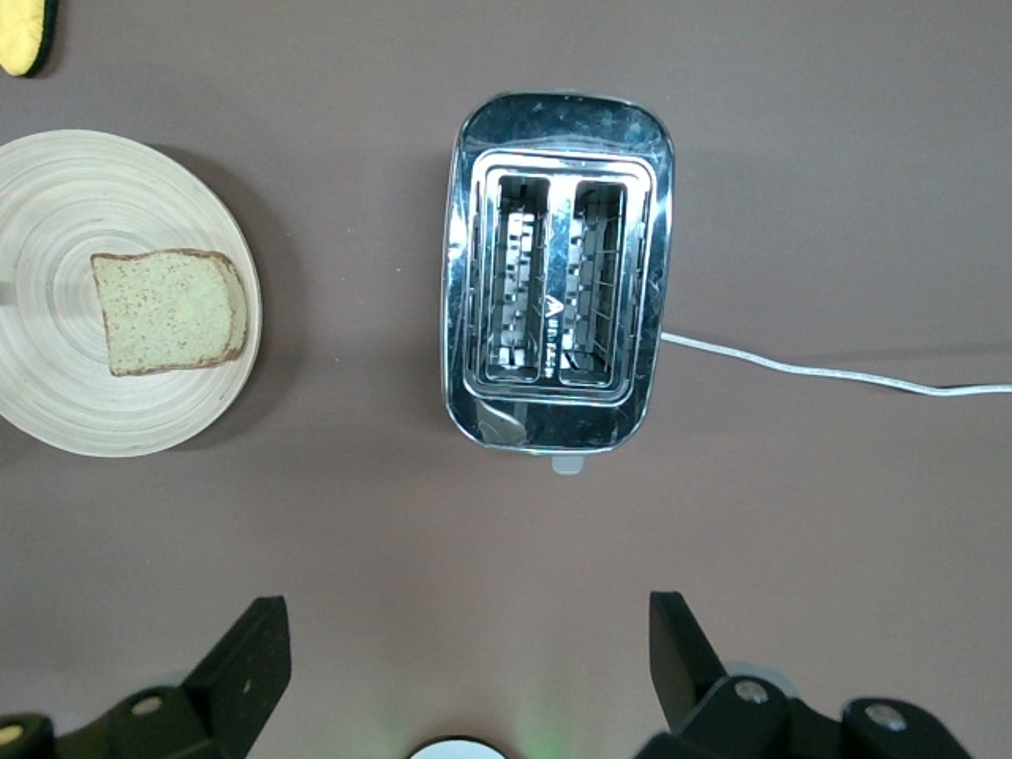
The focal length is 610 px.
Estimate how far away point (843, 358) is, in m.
0.611
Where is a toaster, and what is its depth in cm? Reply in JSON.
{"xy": [557, 271], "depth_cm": 42.2}
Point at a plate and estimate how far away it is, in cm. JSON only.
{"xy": [64, 380], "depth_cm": 60.0}
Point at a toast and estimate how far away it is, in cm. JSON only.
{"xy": [165, 310], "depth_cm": 56.7}
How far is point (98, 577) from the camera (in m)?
0.661
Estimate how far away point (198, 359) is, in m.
0.569
